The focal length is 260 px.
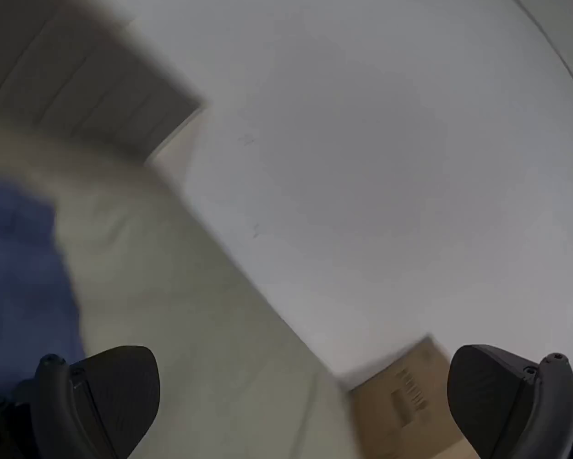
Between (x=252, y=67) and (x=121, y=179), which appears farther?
(x=252, y=67)

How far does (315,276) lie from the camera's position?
1.11m

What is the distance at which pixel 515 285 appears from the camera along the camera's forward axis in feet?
3.38

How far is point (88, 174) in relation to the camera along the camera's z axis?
51.4cm

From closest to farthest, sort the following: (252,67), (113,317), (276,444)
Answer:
(113,317)
(276,444)
(252,67)

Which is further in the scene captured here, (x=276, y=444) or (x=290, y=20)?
(x=290, y=20)

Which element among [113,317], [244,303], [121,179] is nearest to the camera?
[113,317]

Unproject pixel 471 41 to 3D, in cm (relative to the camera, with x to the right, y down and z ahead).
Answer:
(100.4, -105.3, 94.1)

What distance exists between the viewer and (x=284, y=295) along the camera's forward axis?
1.13m

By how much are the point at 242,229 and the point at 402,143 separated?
2.650 feet

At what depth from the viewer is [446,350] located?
1.10 metres

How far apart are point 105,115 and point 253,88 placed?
25.42 inches

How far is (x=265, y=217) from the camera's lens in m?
1.11

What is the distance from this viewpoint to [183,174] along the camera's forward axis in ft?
3.64

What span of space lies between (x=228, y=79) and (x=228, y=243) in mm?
754

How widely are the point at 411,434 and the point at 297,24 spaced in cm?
181.3

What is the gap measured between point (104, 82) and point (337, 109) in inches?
35.62

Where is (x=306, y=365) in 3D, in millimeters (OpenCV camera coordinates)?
(79, 588, 1031)

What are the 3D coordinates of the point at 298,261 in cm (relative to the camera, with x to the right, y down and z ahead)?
(5.3, 13.6, 111.4)

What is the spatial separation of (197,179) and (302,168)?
46.6 centimetres

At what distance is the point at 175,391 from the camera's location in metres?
0.38

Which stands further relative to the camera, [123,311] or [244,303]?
[244,303]

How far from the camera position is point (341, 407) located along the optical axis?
3.308 feet
